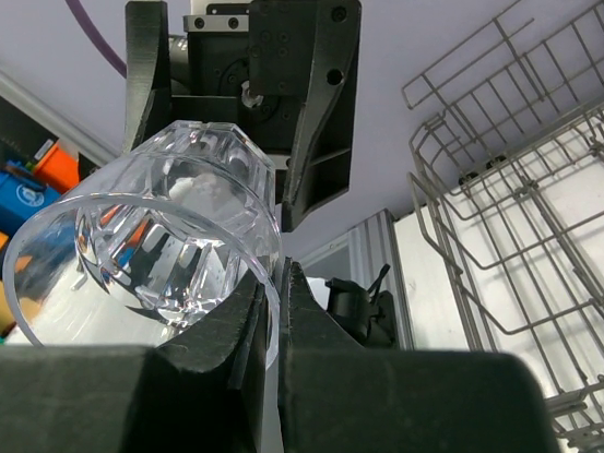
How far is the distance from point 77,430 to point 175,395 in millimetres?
12

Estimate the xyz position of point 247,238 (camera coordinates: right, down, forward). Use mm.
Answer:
(-16, 3, 124)

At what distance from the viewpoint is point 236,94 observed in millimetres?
249

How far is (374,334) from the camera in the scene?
2.028 feet

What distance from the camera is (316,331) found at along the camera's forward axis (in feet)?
0.278

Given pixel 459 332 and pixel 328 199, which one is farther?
pixel 459 332

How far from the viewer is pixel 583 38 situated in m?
0.610

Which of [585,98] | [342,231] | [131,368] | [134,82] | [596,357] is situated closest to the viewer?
[131,368]

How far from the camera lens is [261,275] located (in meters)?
0.119

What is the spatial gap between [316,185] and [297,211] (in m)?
0.036

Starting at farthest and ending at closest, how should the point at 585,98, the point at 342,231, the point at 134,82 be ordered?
the point at 342,231 → the point at 585,98 → the point at 134,82

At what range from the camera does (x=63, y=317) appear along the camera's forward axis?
0.474ft

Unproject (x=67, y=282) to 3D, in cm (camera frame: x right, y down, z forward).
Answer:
(-8.2, 2.0, 14.8)

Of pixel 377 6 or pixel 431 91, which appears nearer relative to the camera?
pixel 377 6

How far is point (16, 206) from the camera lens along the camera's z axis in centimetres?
231.9

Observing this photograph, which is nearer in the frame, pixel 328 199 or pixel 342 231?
pixel 328 199

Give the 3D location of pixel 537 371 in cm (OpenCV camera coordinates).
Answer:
(27.0, 16.6, 49.7)

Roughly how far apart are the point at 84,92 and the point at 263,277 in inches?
26.89

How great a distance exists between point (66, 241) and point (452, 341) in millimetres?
555

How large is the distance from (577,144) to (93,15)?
2.386 feet

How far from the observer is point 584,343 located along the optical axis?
47.9cm

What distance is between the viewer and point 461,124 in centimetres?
70.2

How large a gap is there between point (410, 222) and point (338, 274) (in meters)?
0.170
